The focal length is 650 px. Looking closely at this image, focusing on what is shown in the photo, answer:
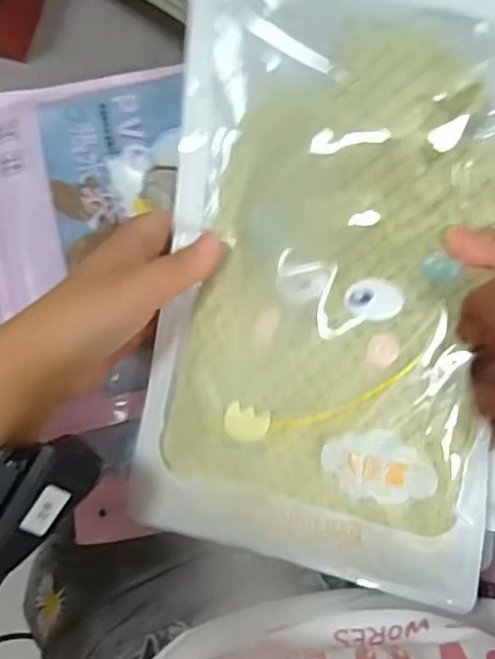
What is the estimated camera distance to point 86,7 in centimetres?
105.2

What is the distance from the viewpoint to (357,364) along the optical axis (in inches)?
13.06

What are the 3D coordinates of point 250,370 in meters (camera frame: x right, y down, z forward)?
(0.003, 0.023, 0.360)

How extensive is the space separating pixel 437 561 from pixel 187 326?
0.624 ft

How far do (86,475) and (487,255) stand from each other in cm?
23.4

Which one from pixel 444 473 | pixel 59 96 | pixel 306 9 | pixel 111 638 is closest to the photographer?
pixel 444 473

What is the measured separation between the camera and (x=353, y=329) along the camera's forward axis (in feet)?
1.082

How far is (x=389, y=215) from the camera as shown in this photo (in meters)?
0.345

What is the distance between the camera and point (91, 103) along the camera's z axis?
46.8 centimetres

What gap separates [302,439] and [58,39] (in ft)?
3.081

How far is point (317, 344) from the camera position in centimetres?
33.8

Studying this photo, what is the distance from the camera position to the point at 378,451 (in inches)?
12.58

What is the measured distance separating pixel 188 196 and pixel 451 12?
165 mm

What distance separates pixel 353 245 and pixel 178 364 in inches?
4.79

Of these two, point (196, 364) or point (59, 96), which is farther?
point (59, 96)

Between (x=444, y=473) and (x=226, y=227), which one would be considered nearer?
(x=444, y=473)

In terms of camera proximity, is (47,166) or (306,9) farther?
(47,166)

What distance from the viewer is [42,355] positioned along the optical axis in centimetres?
34.2

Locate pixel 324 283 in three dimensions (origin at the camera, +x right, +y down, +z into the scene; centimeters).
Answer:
(4.1, -2.4, 33.8)

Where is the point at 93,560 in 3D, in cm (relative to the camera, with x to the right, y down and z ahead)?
(-11.4, 17.4, 48.6)

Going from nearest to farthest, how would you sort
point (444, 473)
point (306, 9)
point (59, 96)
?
point (444, 473), point (306, 9), point (59, 96)

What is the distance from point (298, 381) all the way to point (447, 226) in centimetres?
11.6

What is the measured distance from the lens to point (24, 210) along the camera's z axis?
1.494ft
